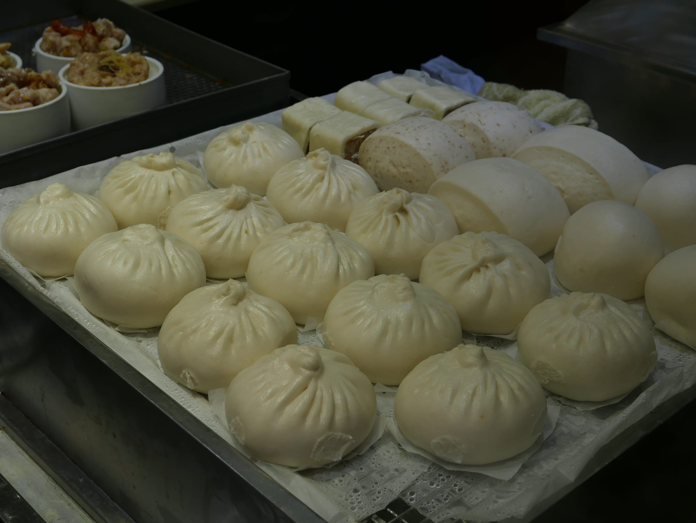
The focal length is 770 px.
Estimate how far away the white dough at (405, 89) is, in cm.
87.9
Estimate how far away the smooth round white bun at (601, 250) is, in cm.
59.6
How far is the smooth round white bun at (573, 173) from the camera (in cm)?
68.9
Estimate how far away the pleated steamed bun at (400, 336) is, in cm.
52.0
